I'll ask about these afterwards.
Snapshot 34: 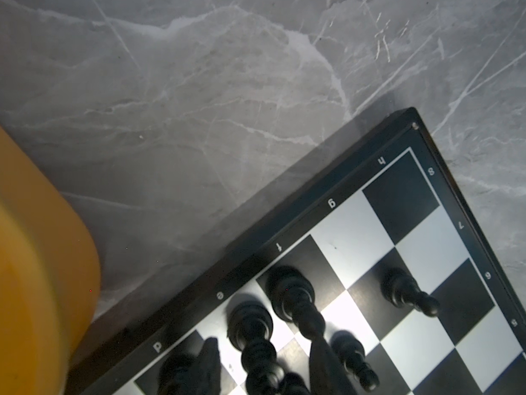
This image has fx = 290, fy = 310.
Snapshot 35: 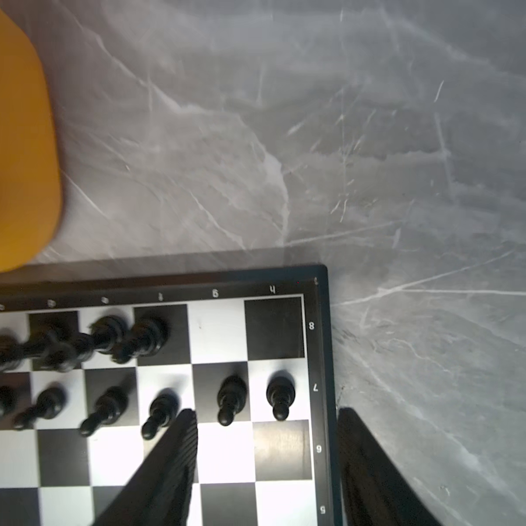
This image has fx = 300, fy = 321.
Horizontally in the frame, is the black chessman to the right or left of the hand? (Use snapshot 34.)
right

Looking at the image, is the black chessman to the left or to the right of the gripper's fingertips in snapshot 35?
left

